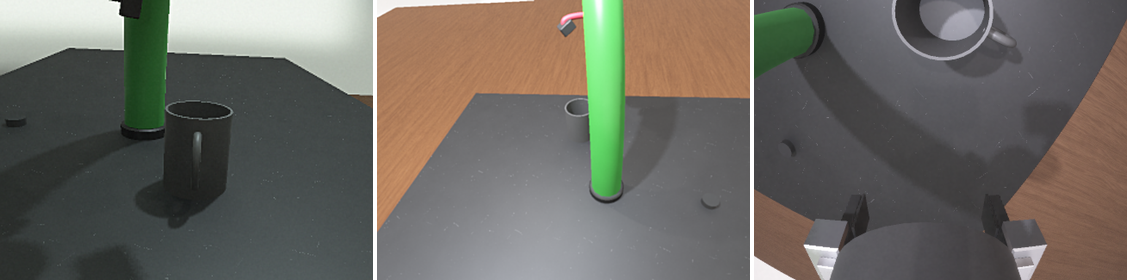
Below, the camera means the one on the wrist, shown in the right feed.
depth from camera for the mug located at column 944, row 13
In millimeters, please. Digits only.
284
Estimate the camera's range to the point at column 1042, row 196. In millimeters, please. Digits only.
1489
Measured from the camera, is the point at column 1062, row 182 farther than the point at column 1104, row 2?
Yep
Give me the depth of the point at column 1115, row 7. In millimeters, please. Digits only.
241
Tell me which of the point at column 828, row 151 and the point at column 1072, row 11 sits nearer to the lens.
point at column 1072, row 11
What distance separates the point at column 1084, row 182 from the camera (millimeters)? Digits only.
1392
